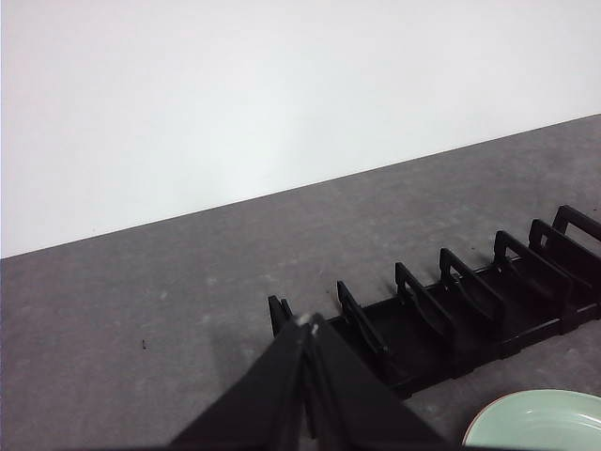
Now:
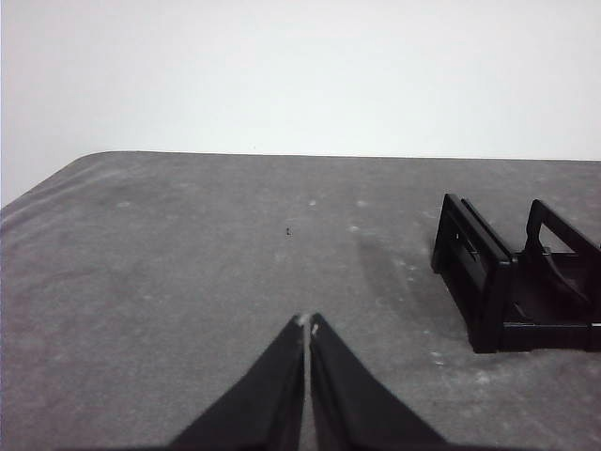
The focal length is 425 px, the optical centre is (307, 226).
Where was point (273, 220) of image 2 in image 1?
[128, 332]
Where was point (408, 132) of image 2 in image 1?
[241, 178]
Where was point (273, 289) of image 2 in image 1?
[139, 430]
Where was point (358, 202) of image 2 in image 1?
[207, 280]
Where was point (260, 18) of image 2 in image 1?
[56, 113]
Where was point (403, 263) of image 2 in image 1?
[252, 351]
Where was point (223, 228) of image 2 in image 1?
[78, 362]
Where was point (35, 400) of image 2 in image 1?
out of view
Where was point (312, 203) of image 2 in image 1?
[163, 295]
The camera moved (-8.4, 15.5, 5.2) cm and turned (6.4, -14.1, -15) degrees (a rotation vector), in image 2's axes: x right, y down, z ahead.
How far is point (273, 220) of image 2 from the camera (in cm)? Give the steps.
Same point in image 1: (128, 332)
Lens distortion: small
Without the rotation = (128, 332) rotated by (-6.4, 14.1, 15) degrees = (212, 338)
Shift in y = 338 − 220 = 118 px
Pixels from centre = 338 − 226 = 112 px
Depth = (focal length × move down − pixels from centre × move ahead) ÷ shift = (425 × 15.5 − 112 × 5.2) ÷ 118 = (6587.5 − 582.4) ÷ 118 = 6005.1 ÷ 118 = 50.9 cm
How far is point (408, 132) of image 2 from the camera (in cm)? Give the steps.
Same point in image 1: (241, 178)
Lens distortion: small
Without the rotation = (241, 178) rotated by (-6.4, 14.1, 15) degrees = (354, 224)
Shift in y = 224 − 132 = 92 px
Pixels from centre = 224 − 226 = -2 px
Depth = (focal length × move down − pixels from centre × move ahead) ÷ shift = (425 × 15.5 − (-2) × 5.2) ÷ 92 = (6587.5 − (-10.4)) ÷ 92 = 6597.9 ÷ 92 = 71.7 cm
